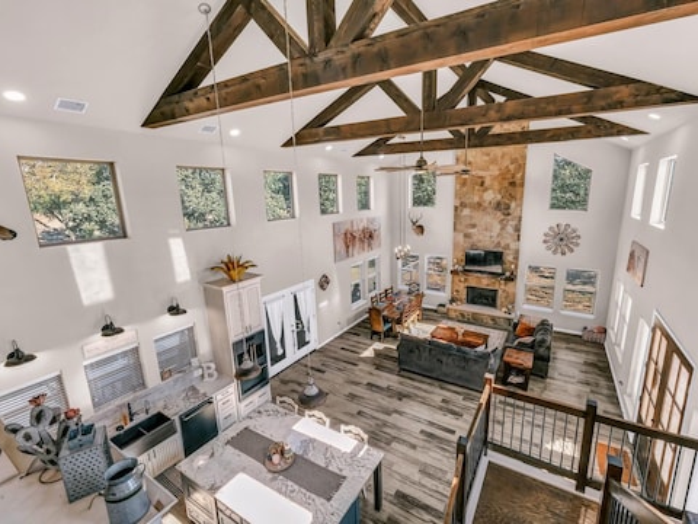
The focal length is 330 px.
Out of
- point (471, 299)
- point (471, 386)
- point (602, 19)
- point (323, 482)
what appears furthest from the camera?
point (471, 299)

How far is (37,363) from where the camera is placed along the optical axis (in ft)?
14.4

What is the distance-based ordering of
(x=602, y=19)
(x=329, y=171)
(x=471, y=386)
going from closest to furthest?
(x=602, y=19) < (x=471, y=386) < (x=329, y=171)

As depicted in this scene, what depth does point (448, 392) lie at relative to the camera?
692 centimetres

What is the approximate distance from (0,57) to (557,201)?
1044 cm

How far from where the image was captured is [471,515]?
3.19 meters

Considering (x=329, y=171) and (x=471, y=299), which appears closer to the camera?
(x=329, y=171)

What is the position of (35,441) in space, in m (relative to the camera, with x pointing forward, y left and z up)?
(2.22, 1.92, -1.11)

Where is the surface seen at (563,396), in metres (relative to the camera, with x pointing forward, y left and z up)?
(6.57, -4.45, -2.77)

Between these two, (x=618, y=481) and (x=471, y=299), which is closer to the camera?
(x=618, y=481)

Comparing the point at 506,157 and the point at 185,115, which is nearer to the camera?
the point at 185,115

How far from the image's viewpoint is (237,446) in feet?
14.4

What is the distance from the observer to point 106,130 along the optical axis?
4704mm

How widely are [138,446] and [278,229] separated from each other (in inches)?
171

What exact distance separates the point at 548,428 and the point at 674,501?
226 cm

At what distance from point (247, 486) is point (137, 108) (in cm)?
467

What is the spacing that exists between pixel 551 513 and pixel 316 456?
258 cm

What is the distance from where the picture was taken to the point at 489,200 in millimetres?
9746

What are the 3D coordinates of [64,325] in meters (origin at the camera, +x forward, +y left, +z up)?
(4.57, 3.60, -0.81)

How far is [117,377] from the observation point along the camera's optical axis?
522cm

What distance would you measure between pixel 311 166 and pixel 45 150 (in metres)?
4.81

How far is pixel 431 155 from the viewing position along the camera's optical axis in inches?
424

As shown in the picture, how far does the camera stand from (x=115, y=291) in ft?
16.3
